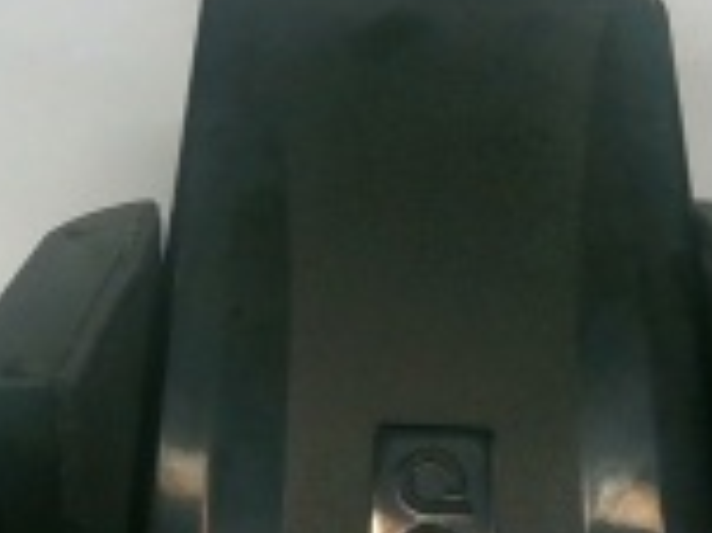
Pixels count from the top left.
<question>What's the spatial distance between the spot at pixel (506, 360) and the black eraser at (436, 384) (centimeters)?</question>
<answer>0.6 cm</answer>
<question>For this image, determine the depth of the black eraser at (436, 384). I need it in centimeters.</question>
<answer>8.3 cm</answer>
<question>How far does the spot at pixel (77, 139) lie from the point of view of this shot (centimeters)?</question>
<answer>13.6 cm</answer>
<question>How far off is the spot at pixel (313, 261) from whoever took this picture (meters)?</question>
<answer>0.089 m</answer>
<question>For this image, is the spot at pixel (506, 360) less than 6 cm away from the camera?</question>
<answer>no</answer>
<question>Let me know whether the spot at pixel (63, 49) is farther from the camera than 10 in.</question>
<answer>no</answer>
